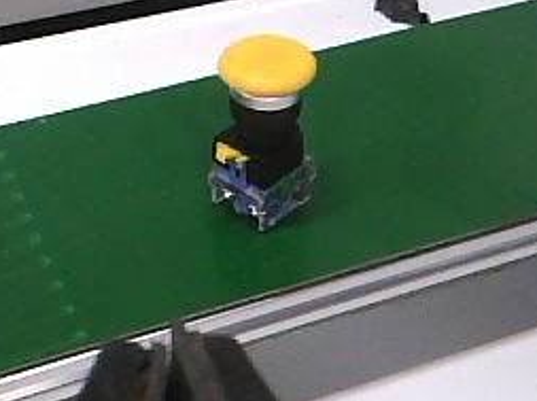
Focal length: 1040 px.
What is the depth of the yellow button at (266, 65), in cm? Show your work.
True span ≈ 3.6 cm
Edges: (219, 65), (315, 65)
Apparent span = 315 − 219 = 96 px
Distance = focal length × true span ÷ apparent span = 1040 × 3.6 ÷ 96 = 39.0 cm
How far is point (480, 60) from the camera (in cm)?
53.1
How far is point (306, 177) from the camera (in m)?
0.435
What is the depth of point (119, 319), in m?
0.395
